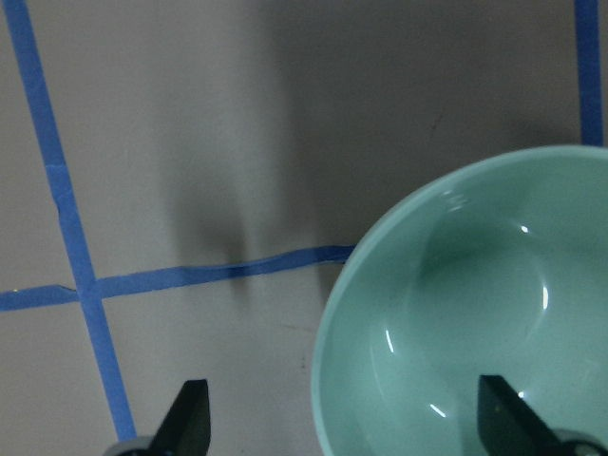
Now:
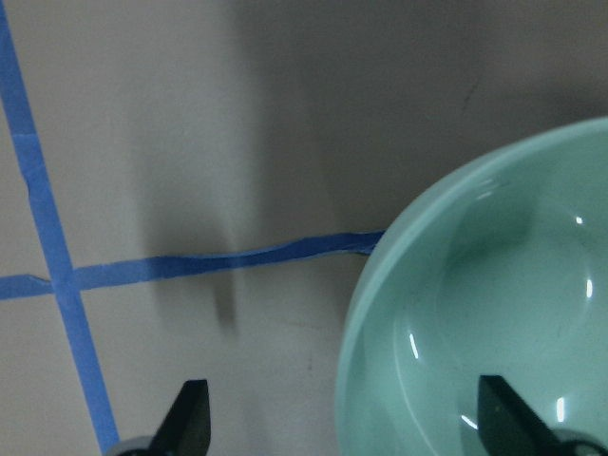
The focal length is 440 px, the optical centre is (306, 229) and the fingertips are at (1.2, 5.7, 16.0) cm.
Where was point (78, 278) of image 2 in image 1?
[100, 288]
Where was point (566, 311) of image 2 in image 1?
[528, 312]
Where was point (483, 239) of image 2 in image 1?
[450, 250]
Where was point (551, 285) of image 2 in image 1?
[513, 289]
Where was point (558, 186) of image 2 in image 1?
[513, 203]
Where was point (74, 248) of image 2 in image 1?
[97, 261]
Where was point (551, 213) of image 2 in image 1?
[509, 226]
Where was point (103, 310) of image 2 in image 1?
[121, 315]
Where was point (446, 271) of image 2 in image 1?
[417, 277]
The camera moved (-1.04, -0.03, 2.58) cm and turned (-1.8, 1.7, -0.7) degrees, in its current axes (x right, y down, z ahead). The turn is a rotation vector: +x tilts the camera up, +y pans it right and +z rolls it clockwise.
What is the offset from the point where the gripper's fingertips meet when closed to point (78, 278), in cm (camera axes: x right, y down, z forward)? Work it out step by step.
Match in image 1: (100, 288)
Lens distortion: small
With the camera's turn undone = (100, 288) rotated by (1.8, -1.7, 0.7) degrees = (84, 272)
Disparity in x = 84 − 78 = 6 px, too small to triangulate
Depth ≈ 18.1 cm
Right of the camera = (x − centre x) × depth ÷ focal length = (78 − 306) × 18.1 ÷ 440 = -9.4 cm
Down from the camera = (y − centre y) × depth ÷ focal length = (278 − 229) × 18.1 ÷ 440 = 2.0 cm
Offset = (right, down, depth) − fingertips = (-9.4, 2.0, 18.1) − (1.2, 5.7, 16.0) = (-10.6, -3.7, 2.1) cm
Would the fingertips close on that exact spot? no
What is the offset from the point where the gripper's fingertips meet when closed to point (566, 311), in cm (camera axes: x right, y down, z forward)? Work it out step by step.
Match in image 1: (528, 312)
Lens distortion: small
With the camera's turn undone = (528, 312) rotated by (1.8, -1.7, 0.7) degrees = (510, 299)
Disparity in x = 510 − 566 = -56 px
Pixels from centre = 510 − 306 = 204 px
Depth = (focal length × move right − pixels from centre × move ahead) ÷ disparity = (440 × (-1.04) − 204 × 2.58) ÷ (-56) = (-457.6 − 526.32) ÷ (-56) = -983.92 ÷ (-56) = 17.6 cm
Right of the camera = (x − centre x) × depth ÷ focal length = (566 − 306) × 17.6 ÷ 440 = 10.4 cm
Down from the camera = (y − centre y) × depth ÷ focal length = (311 − 229) × 17.6 ÷ 440 = 3.3 cm
Offset = (right, down, depth) − fingertips = (10.4, 3.3, 17.6) − (1.2, 5.7, 16.0) = (9.2, -2.4, 1.6) cm
Would the fingertips close on that exact spot? no
